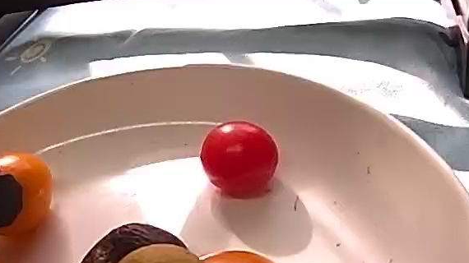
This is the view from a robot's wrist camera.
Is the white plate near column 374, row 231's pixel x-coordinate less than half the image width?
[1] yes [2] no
[2]
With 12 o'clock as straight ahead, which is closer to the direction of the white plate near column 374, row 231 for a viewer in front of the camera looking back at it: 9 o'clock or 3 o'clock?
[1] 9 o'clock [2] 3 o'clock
[1]
